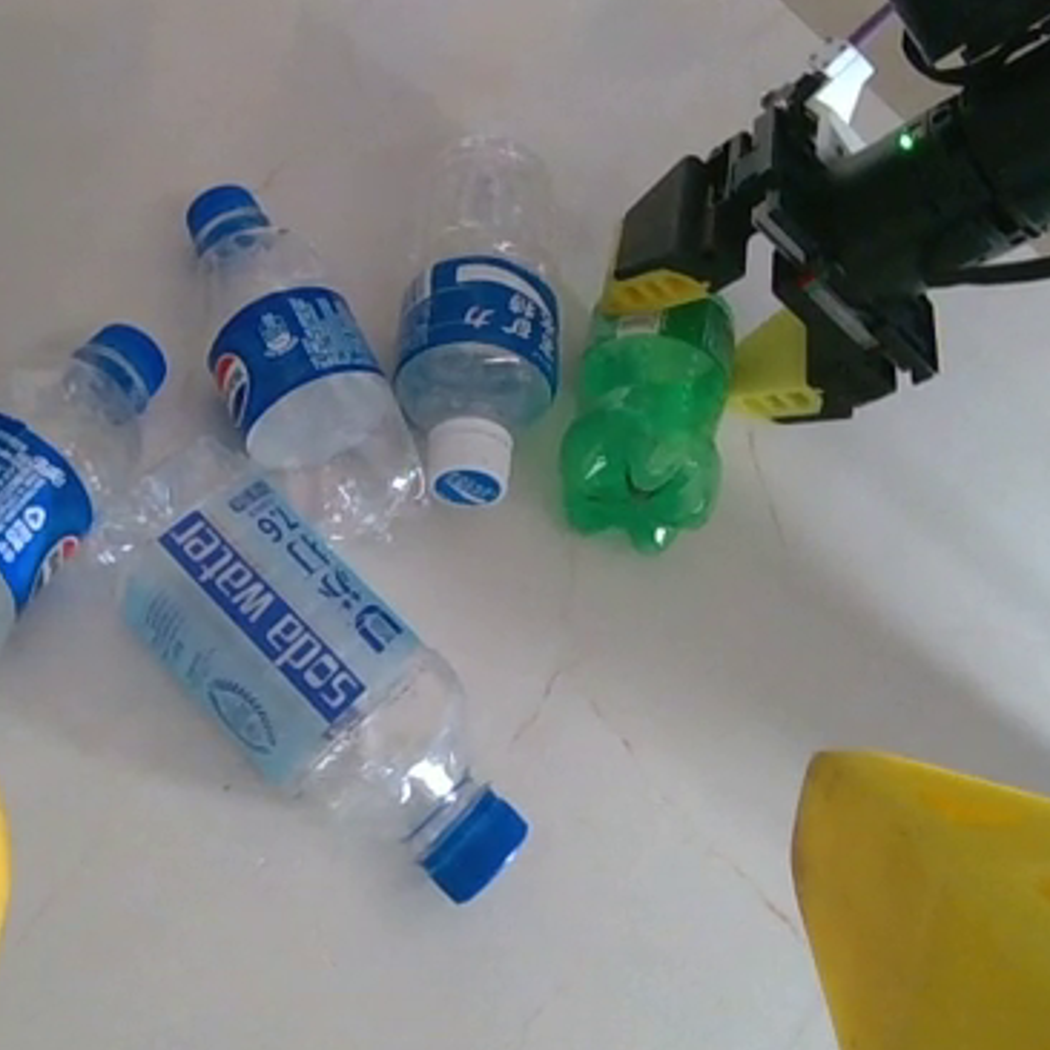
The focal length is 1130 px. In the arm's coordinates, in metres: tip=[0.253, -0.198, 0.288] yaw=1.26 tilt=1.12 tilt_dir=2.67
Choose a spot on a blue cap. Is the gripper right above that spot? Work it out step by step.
Blue cap: pixel (477, 847)
Where the gripper would land: below the picture
Gap right in the picture ≈ 0.098 m
Gap up in the picture ≈ 0.065 m
Picture right, in the arm's axes = (cos(yaw), sin(yaw)) = (cos(1.26), sin(1.26)) = (0.306, 0.952)
Picture up, in the arm's axes = (-sin(yaw), cos(yaw)) = (-0.952, 0.306)
Move = gap right * picture right + gap up * picture up = 0.098 * (0.306, 0.952) + 0.065 * (-0.952, 0.306) = (-0.032, 0.113) m
Target = tip + move = (0.253, -0.198) + (-0.032, 0.113) = (0.221, -0.085) m
Length of the move = sqrt((-0.032)^2 + 0.113^2) = 0.117 m
Lined up (within 0.02 m)? 0.117 >= 0.02, so no
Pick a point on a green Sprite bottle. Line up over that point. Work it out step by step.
Green Sprite bottle: pixel (644, 469)
Where the gripper would land: below the picture
Gap right in the picture ≈ 0.166 m
Gap up in the picture ≈ 0.202 m
Picture right, in the arm's axes = (cos(yaw), sin(yaw)) = (cos(1.26), sin(1.26)) = (0.306, 0.952)
Picture up, in the arm's axes = (-sin(yaw), cos(yaw)) = (-0.952, 0.306)
Move = gap right * picture right + gap up * picture up = 0.166 * (0.306, 0.952) + 0.202 * (-0.952, 0.306) = (-0.142, 0.220) m
Target = tip + move = (0.253, -0.198) + (-0.142, 0.220) = (0.111, 0.022) m
Length of the move = sqrt((-0.142)^2 + 0.220^2) = 0.262 m
Already lined up (within 0.02 m)? 0.262 >= 0.02, so no
